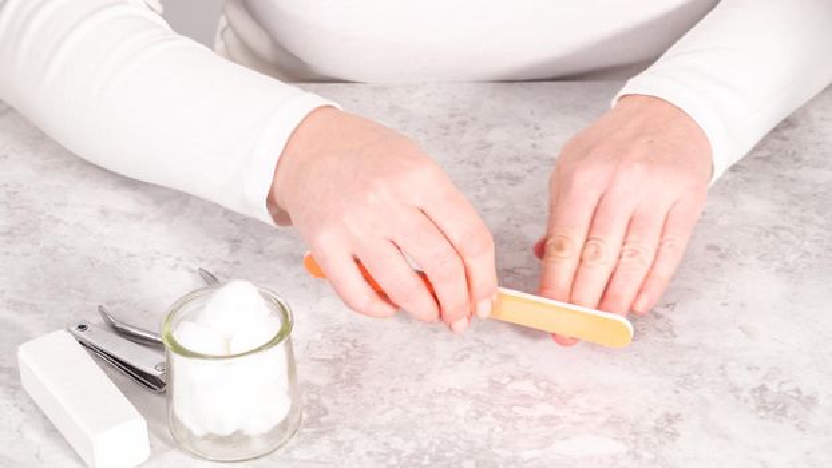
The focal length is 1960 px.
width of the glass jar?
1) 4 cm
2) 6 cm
2)
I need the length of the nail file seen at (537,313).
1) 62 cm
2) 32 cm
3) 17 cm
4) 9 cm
3)
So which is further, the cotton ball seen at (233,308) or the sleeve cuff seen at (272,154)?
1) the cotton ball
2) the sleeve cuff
2)
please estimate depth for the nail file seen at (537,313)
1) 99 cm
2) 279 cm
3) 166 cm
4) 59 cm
1)
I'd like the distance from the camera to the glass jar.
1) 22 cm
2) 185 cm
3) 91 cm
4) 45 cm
3)
